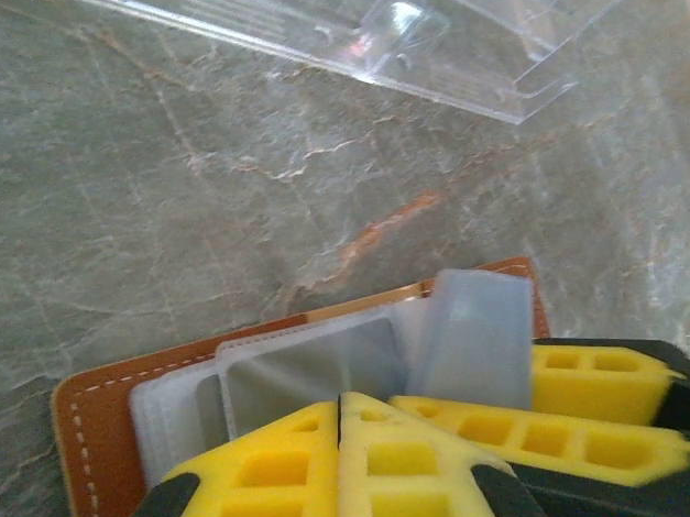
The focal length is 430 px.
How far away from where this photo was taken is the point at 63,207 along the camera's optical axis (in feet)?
0.295

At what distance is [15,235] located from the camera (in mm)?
84

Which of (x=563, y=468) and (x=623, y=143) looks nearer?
(x=563, y=468)

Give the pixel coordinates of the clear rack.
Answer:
(458, 61)

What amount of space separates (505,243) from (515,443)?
11.2 centimetres

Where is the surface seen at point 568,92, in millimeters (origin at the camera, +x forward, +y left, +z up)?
(255, -132, 98)

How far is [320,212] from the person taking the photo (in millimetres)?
129

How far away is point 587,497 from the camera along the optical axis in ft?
0.226

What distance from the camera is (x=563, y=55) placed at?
263 mm

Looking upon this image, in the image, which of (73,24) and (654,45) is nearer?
(73,24)

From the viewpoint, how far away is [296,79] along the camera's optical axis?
0.134m

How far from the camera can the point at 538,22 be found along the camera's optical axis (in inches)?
9.90

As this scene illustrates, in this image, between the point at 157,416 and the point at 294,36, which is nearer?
the point at 157,416

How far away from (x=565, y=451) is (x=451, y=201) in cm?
10.4

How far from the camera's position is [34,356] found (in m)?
0.082

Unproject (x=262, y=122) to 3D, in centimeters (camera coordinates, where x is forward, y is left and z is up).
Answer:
(12.3, 2.4, 3.9)

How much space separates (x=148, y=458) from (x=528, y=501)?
0.072m

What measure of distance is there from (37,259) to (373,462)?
0.247ft
